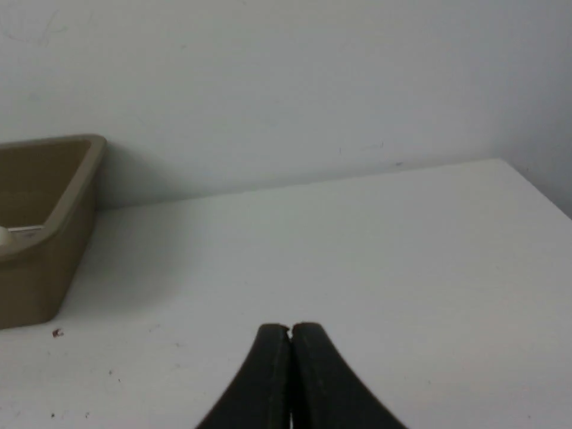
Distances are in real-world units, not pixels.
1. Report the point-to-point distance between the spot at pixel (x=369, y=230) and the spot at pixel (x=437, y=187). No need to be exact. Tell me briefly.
Approximately 110 millimeters.
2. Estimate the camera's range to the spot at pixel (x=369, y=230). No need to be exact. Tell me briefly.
Maybe 515 millimeters.
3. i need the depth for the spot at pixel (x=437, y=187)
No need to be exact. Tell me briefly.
Maybe 576 millimeters.
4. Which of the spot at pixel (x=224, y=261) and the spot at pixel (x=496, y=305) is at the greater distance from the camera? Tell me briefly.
It's the spot at pixel (x=224, y=261).
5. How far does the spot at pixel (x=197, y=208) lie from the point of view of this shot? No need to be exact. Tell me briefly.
Depth: 583 millimeters.
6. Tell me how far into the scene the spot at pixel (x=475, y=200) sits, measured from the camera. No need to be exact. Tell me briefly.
Its depth is about 546 millimeters.
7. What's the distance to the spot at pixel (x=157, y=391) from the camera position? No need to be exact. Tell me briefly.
The depth is 362 millimeters.
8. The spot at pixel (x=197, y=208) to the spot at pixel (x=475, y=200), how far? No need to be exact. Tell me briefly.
Just about 287 millimeters.
